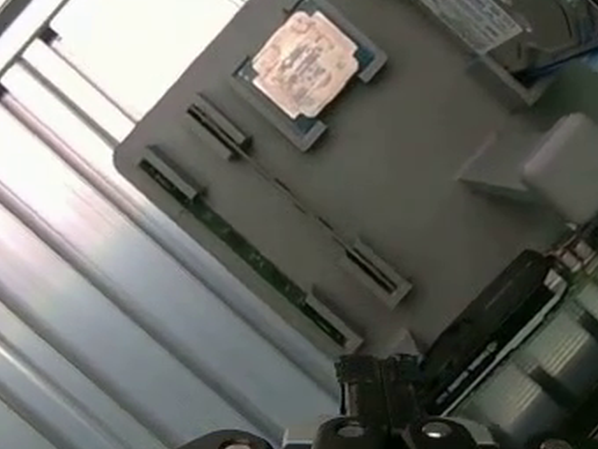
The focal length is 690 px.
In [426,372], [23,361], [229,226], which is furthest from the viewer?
[23,361]

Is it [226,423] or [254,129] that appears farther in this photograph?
[226,423]

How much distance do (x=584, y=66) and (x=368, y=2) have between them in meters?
0.119

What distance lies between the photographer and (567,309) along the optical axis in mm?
374

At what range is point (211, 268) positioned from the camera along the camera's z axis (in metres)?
0.377

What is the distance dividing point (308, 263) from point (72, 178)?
0.438ft

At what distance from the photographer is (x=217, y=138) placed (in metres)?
0.341

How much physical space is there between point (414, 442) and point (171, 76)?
296 mm

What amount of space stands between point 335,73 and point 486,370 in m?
0.157

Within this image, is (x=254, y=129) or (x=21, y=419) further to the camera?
(x=21, y=419)

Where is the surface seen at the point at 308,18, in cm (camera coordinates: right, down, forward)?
(0.5, -10.3, 33.9)

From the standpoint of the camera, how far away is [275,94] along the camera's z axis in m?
0.344

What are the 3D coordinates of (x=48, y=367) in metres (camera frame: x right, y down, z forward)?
(-0.134, 0.076, 0.387)

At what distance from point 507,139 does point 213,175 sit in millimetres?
151

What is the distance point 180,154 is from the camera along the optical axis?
1.189 ft

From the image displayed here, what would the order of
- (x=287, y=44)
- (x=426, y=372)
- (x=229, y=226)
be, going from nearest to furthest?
(x=426, y=372)
(x=287, y=44)
(x=229, y=226)

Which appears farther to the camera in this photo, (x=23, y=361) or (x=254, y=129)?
(x=23, y=361)

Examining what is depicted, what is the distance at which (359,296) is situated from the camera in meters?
0.365

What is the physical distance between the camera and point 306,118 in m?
0.346

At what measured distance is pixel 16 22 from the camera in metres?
0.366

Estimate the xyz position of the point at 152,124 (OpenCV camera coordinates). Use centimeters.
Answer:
(-7.6, -5.3, 36.3)

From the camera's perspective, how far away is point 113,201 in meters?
0.376

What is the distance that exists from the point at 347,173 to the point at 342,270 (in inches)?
1.99
